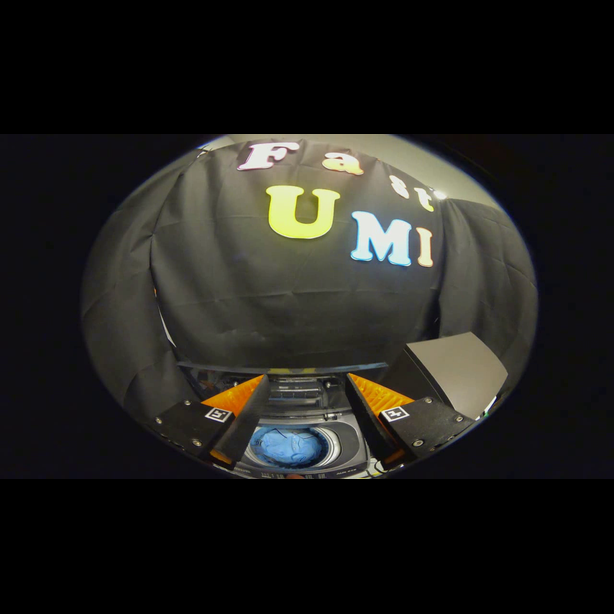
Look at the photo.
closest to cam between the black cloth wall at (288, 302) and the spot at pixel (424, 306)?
the black cloth wall at (288, 302)
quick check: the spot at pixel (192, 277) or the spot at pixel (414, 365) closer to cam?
the spot at pixel (414, 365)
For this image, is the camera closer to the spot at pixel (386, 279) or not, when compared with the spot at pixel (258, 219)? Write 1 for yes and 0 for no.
0
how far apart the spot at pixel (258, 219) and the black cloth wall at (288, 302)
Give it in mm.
about 457 millimetres
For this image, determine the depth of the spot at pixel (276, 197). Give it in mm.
about 483 millimetres
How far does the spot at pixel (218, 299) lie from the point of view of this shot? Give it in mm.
about 591 millimetres
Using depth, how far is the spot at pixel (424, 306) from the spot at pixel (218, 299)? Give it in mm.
about 1224 millimetres
